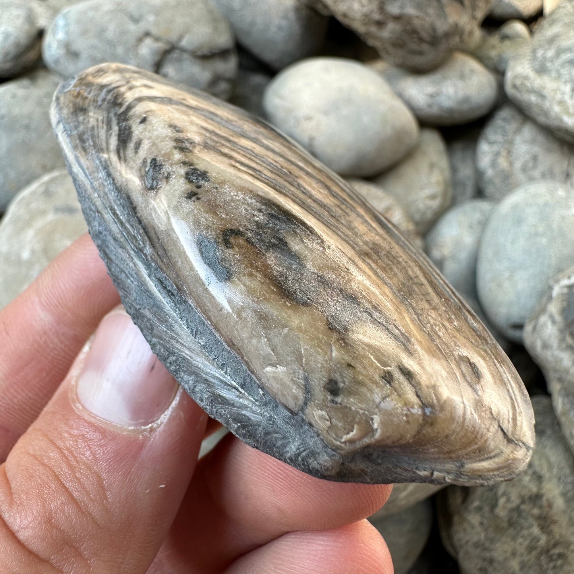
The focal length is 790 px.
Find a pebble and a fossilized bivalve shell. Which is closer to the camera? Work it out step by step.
Pebble: at (342, 114), depth ≈ 20.5 cm
Fossilized bivalve shell: at (286, 291), depth ≈ 9.0 cm
Comparison: 9.0 < 20.5
Closer to the camera: fossilized bivalve shell
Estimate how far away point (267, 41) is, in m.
0.226
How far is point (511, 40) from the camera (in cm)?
24.2
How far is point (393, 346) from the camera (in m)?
0.091
